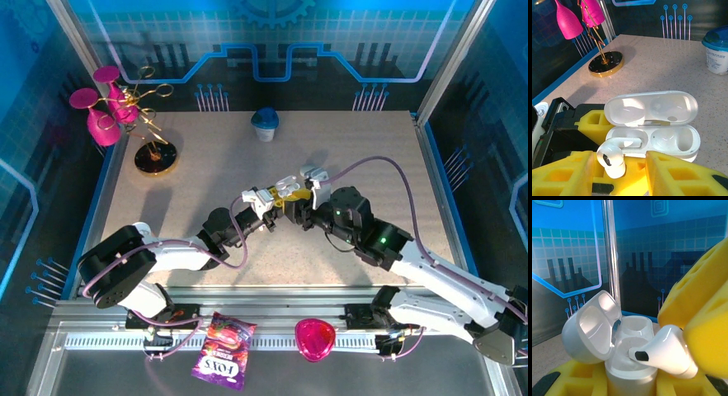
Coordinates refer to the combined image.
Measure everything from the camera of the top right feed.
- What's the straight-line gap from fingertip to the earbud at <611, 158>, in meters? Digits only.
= 0.005
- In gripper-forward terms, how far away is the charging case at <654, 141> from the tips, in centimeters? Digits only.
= 1.4
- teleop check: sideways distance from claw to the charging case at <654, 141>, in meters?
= right: 0.023
